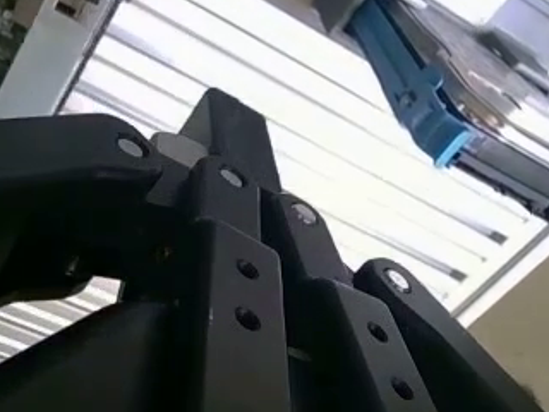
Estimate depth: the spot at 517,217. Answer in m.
Looks like 0.477 meters.

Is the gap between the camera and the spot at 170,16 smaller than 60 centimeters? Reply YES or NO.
YES

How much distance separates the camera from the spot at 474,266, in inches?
I'd say 19.8 inches.

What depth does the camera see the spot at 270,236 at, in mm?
Approximately 121 millimeters.

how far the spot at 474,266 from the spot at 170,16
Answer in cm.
Roughly 28.3 centimeters in a straight line.

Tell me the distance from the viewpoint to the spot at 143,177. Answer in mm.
About 106 millimeters from the camera.

